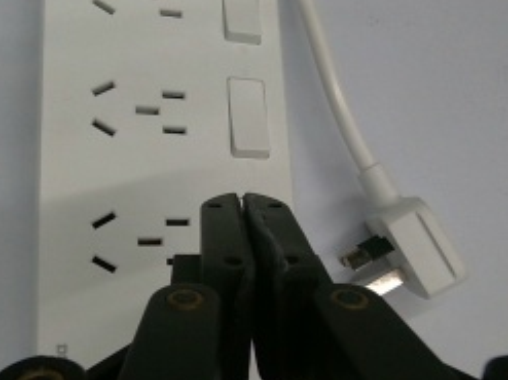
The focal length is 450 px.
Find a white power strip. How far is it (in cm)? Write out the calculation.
Pixel: (163, 126)
Endpoints: (42, 173), (288, 173)
Size in the image = 288 - 42 = 246 px
Real size: about 8.1 cm
Distance from the camera = focal length * real size / size in the image = 450 * 8.1 / 246 = 14.8 cm
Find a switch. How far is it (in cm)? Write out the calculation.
Pixel: (247, 109)
Endpoints: (231, 119), (266, 118)
Size in the image = sqrt((266 - 231)^2 + (119 - 118)^2) = 35 px
Real size: about 1.3 cm
Distance from the camera = focal length * real size / size in the image = 450 * 1.3 / 35 = 16.7 cm
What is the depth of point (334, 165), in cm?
19.1
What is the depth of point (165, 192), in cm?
14.4
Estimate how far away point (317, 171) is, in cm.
18.8
